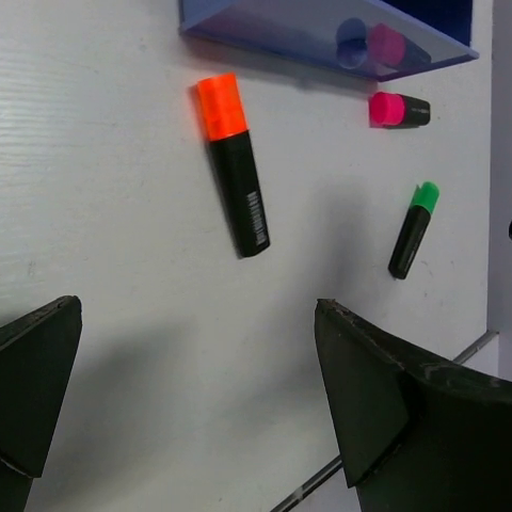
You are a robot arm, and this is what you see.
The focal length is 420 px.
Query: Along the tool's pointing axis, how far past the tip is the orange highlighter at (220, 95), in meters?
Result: 0.130 meters
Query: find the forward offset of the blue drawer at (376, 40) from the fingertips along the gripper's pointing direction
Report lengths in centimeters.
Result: 19.4 centimeters
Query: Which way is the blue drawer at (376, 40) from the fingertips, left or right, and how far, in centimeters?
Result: right by 10.9 centimeters
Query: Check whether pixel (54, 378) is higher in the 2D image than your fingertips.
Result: no
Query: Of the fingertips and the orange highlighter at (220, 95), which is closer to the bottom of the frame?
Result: the fingertips
